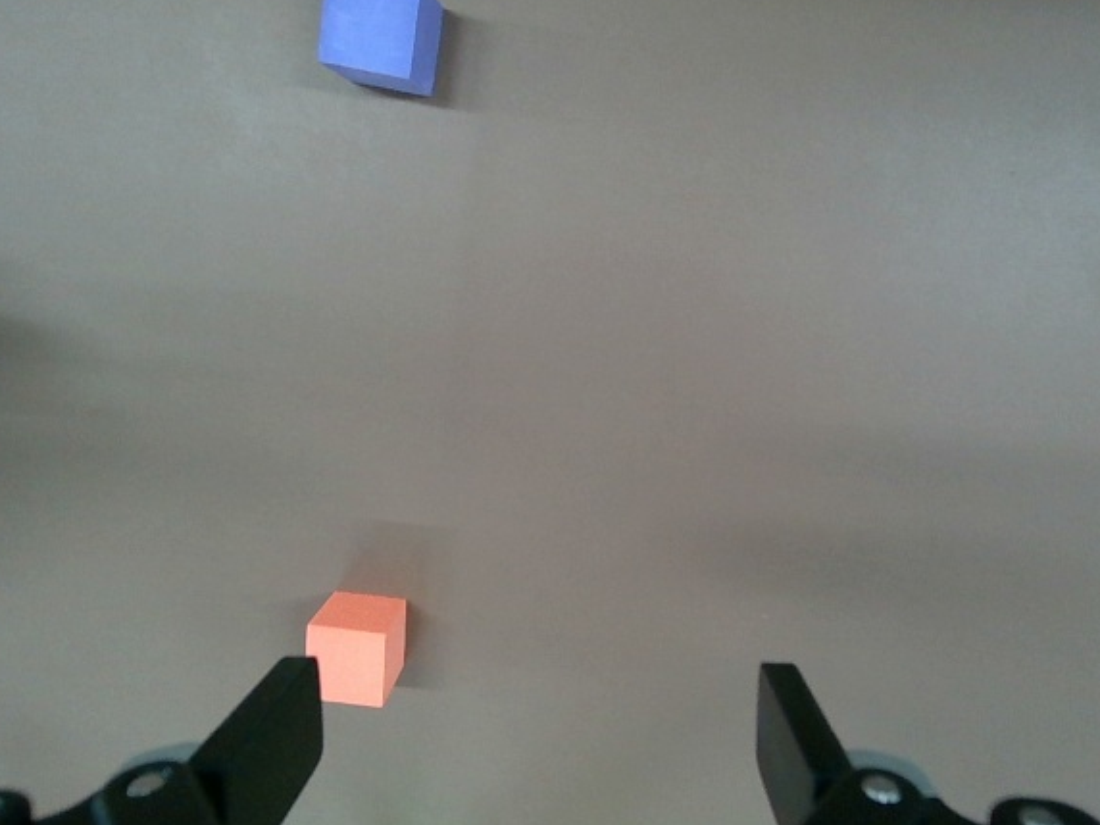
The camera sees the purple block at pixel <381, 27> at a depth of 465 mm.
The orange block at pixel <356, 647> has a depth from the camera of 557 mm.
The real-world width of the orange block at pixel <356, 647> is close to 76 mm.
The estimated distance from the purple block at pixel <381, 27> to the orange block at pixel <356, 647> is 432 mm.
